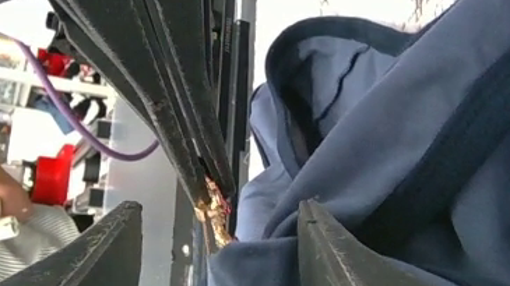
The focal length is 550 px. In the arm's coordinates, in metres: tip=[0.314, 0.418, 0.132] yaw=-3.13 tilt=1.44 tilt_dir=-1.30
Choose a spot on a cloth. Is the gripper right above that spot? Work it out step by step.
Cloth: at (351, 163)
Spot straight below the gripper: (221, 212)
Gap right in the image ≈ 0.014 m
Gap up in the image ≈ 0.015 m
Image right, in the arm's axes = (cos(yaw), sin(yaw)) = (cos(-3.13), sin(-3.13)) = (-1.000, -0.012)
Image up, in the arm's axes = (-sin(yaw), cos(yaw)) = (0.012, -1.000)
Move = gap right × image right + gap up × image up = 0.014 × (-1.000, -0.012) + 0.015 × (0.012, -1.000) = (-0.014, -0.015) m
Target = tip + move = (0.314, 0.418) + (-0.014, -0.015) = (0.300, 0.403) m
Distance to move = √((-0.014)² + (-0.015)²) = 0.021 m
Lined up (within 0.02 m)? 0.021 ≥ 0.02, so no
